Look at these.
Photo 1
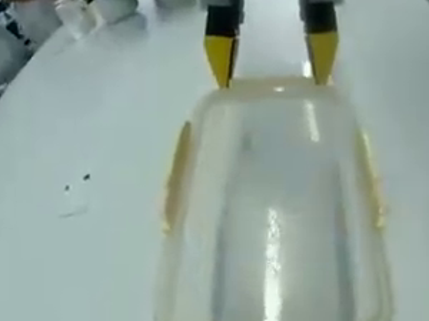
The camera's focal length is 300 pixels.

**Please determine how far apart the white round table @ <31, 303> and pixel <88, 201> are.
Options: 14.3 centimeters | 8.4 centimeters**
14.3 centimeters

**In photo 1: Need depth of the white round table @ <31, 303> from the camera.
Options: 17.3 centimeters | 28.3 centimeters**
28.3 centimeters

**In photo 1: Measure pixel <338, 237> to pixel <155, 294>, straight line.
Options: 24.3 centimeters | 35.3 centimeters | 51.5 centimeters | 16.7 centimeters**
16.7 centimeters

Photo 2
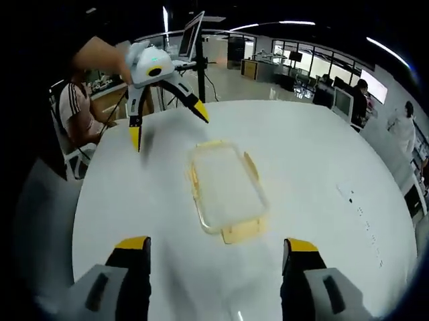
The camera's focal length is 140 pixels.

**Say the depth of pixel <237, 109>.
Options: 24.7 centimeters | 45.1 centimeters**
45.1 centimeters

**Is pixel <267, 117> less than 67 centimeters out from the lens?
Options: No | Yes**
Yes

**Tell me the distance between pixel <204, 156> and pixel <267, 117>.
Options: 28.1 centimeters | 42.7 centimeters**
28.1 centimeters

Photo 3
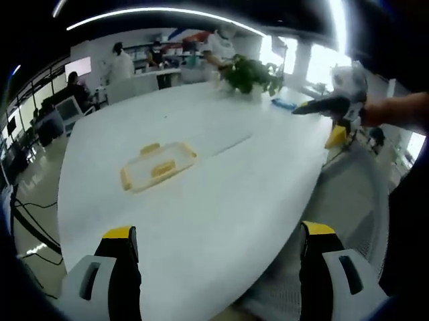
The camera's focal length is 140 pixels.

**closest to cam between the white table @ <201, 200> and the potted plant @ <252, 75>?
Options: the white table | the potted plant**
the white table

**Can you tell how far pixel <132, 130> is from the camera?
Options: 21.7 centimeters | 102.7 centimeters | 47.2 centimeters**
47.2 centimeters

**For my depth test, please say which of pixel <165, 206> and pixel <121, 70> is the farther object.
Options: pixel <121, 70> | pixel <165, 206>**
pixel <121, 70>

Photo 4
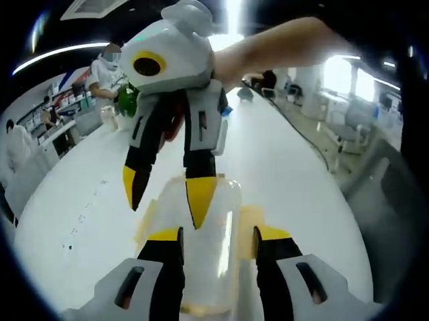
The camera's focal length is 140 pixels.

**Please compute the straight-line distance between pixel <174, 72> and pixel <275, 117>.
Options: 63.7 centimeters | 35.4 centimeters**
63.7 centimeters

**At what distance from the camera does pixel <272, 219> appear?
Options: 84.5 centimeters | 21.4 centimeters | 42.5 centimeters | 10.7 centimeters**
21.4 centimeters

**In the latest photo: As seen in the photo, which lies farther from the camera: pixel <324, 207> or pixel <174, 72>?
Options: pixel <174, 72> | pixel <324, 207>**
pixel <324, 207>

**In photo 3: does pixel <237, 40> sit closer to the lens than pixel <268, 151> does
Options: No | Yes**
No

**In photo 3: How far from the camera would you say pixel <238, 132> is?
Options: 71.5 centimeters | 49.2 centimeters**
49.2 centimeters

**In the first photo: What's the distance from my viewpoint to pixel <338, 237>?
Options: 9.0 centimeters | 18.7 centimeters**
18.7 centimeters

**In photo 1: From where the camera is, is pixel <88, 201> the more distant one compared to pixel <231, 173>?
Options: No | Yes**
Yes

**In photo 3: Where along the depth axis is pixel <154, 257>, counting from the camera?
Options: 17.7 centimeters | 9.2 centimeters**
17.7 centimeters

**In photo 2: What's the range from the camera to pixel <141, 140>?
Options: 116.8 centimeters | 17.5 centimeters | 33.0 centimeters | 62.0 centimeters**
33.0 centimeters

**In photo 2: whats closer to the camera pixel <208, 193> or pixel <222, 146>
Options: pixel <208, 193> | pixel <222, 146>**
pixel <208, 193>

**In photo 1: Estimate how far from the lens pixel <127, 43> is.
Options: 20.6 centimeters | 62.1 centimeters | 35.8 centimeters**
62.1 centimeters

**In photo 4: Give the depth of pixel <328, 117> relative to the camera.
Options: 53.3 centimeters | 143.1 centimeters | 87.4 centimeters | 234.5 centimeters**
234.5 centimeters

